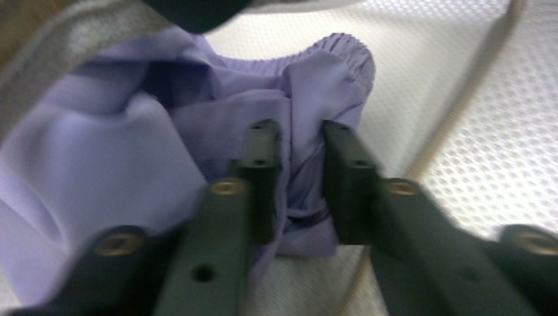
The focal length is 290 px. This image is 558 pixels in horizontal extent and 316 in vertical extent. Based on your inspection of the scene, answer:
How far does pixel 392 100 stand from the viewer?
0.559ft

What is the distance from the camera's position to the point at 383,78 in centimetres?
18.0

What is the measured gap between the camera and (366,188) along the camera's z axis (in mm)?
82

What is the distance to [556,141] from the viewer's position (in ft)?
0.447

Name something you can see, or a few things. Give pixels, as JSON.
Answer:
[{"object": "mesh", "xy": [474, 152]}]

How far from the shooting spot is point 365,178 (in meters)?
0.082

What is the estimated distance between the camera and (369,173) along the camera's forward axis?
0.268 ft

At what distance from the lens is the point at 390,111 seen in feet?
0.547
